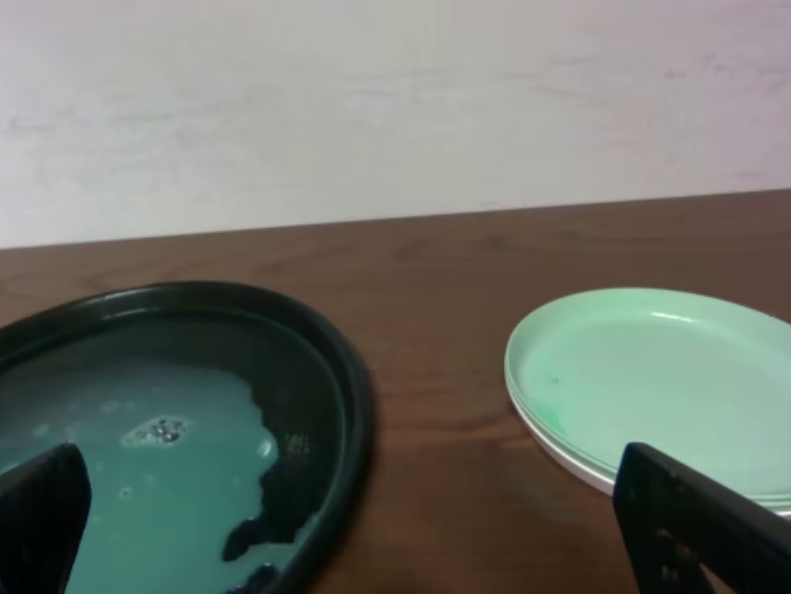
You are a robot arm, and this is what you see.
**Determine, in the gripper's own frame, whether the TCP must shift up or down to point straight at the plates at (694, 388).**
down

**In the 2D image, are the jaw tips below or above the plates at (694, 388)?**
below

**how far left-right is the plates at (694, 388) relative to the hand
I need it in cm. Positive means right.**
21.2

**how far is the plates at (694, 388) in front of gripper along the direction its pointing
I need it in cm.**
19.9

